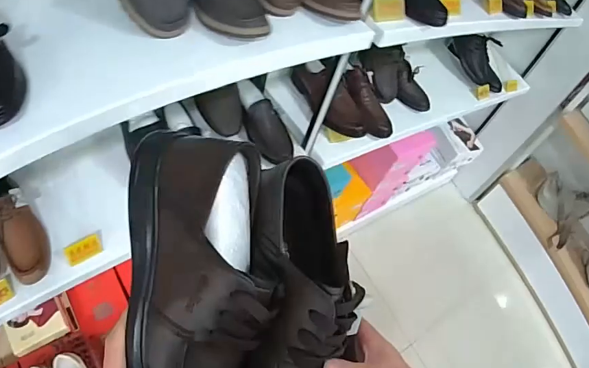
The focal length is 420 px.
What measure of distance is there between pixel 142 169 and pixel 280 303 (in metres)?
0.150

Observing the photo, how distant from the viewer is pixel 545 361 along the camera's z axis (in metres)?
1.747

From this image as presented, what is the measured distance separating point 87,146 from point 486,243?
6.197 ft

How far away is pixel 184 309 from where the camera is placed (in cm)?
28.5

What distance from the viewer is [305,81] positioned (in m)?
1.140

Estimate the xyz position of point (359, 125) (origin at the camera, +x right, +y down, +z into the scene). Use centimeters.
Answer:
(16.3, -15.0, 105.2)

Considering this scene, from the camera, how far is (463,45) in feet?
4.450

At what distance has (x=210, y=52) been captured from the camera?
1.903ft

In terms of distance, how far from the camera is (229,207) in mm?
314

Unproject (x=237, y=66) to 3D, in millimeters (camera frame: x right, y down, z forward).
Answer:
(-77, -170, 586)

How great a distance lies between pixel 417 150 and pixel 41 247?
118.7cm

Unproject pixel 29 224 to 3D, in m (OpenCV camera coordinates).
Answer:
(-0.514, 0.059, 0.707)

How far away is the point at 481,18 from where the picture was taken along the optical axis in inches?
34.07

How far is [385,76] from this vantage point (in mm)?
1178

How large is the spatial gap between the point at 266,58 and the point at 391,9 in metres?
0.293

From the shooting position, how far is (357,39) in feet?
2.279

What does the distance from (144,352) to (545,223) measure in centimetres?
213.0

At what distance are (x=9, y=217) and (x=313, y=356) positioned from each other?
68.9 centimetres
